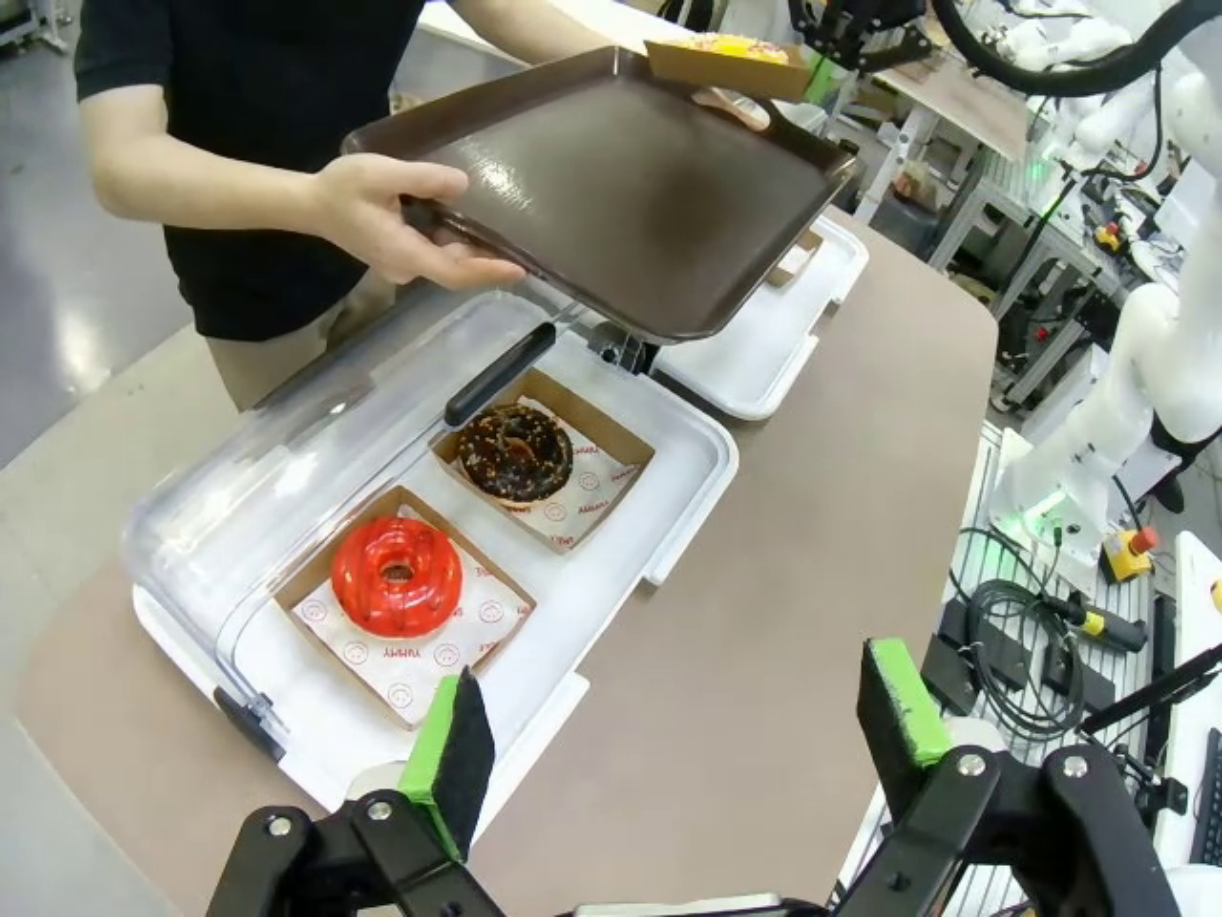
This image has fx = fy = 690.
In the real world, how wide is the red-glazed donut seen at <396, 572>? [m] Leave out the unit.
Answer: 0.09
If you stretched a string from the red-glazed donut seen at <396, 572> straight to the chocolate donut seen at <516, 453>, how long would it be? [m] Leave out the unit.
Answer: 0.15
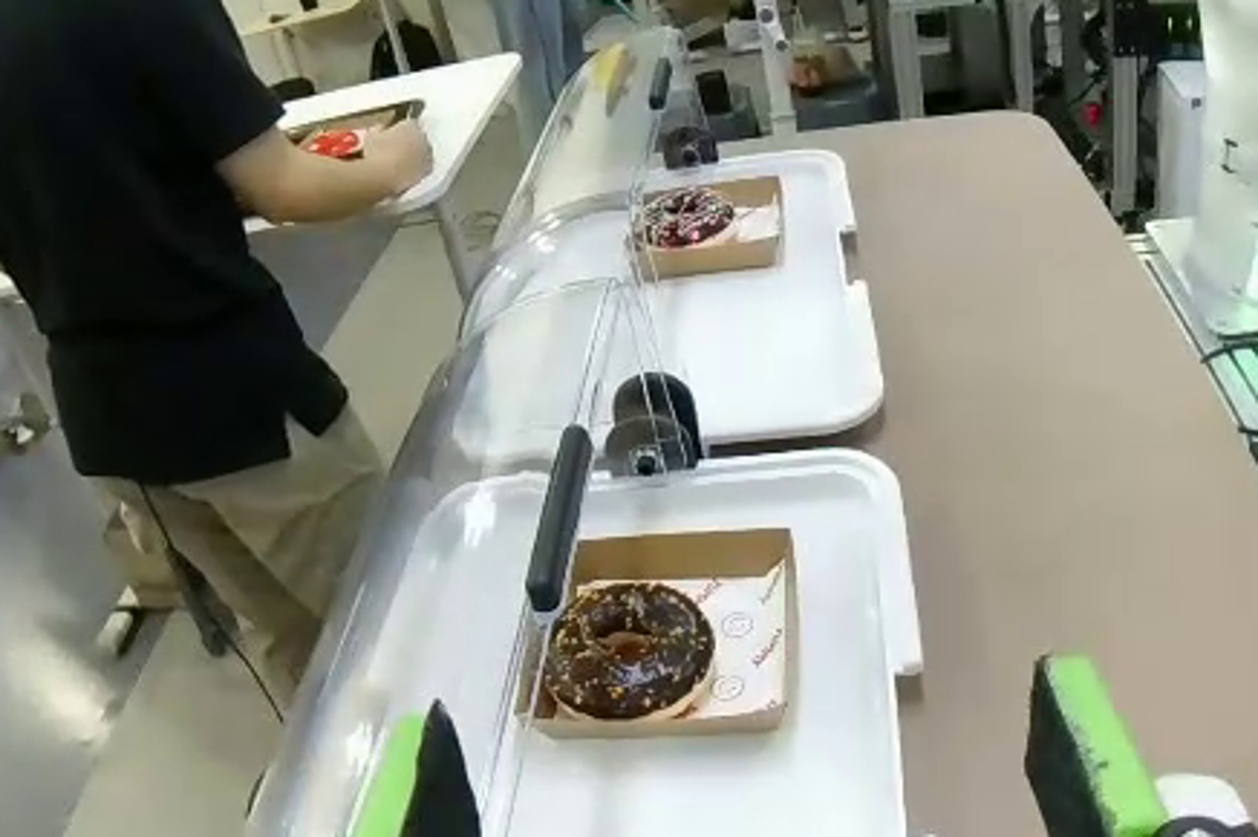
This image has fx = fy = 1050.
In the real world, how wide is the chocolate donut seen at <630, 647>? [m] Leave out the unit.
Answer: 0.09
